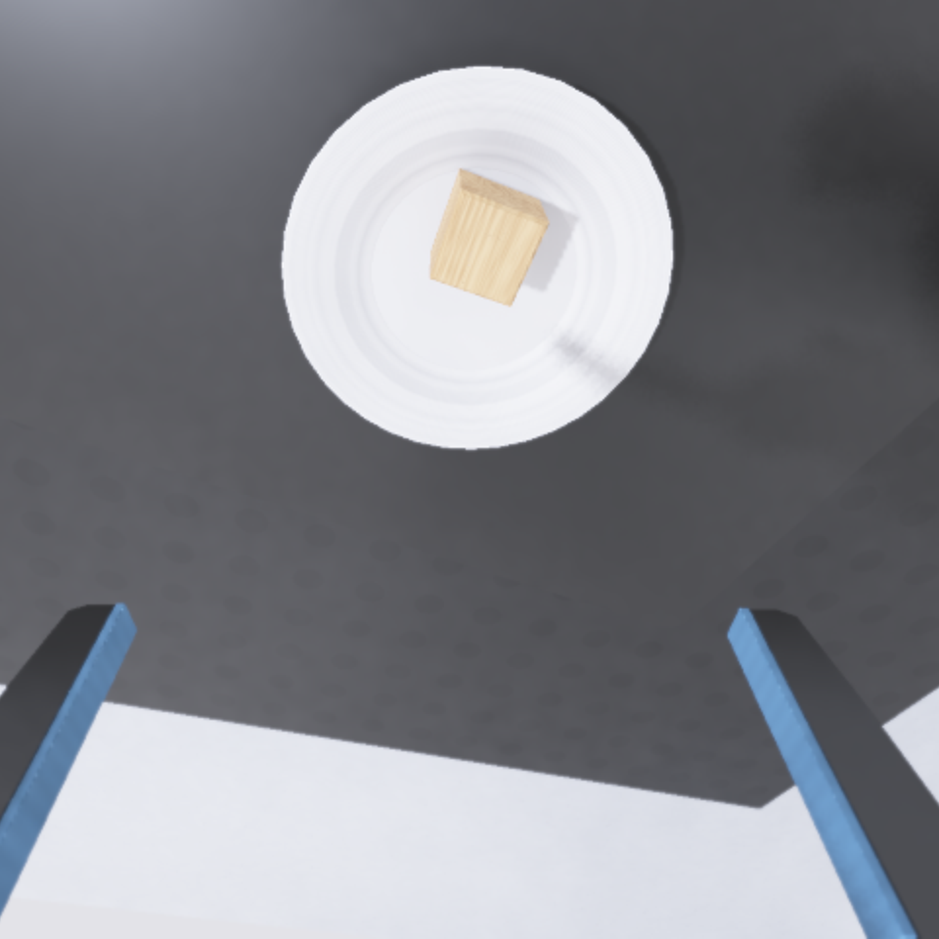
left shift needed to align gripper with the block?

nope

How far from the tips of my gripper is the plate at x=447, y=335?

19.3 centimeters

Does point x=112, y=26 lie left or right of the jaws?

left

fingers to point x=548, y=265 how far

19.3 centimeters

